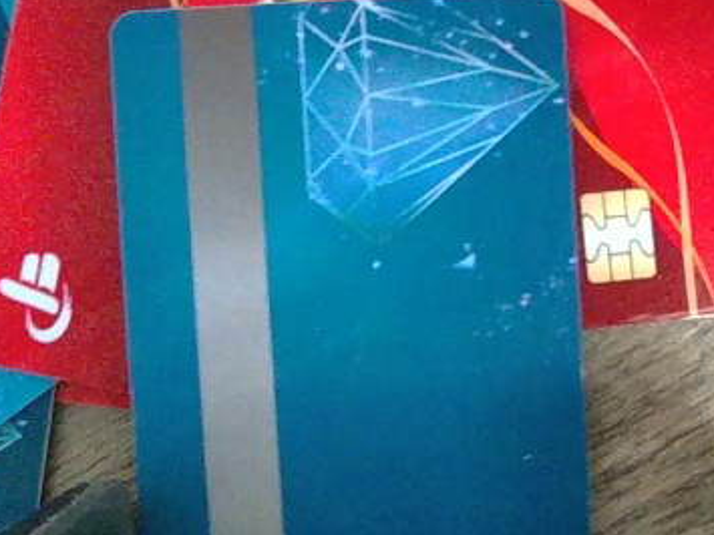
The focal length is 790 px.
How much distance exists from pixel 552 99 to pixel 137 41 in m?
0.05

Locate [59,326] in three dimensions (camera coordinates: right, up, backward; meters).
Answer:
(-0.036, -0.007, -0.101)

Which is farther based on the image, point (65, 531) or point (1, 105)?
point (1, 105)

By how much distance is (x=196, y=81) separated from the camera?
9.3 centimetres

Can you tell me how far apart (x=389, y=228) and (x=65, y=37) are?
0.05 metres

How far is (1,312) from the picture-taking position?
10.2 cm

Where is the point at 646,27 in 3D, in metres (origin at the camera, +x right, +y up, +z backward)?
(0.035, 0.029, -0.091)

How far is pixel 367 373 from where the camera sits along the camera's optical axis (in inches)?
3.61

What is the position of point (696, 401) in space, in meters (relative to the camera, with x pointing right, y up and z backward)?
(0.042, -0.017, -0.093)

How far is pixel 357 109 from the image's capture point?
3.59 inches

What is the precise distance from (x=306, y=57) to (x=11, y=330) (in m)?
0.05

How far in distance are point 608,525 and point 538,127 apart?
1.96 inches

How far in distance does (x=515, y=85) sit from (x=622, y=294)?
0.093ft

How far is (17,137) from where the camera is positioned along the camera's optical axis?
101 millimetres

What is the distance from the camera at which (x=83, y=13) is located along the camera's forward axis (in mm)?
99

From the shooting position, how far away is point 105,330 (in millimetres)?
100

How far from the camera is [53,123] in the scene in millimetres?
100

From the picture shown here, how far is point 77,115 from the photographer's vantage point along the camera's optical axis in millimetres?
99

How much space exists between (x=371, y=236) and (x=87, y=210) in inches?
1.39
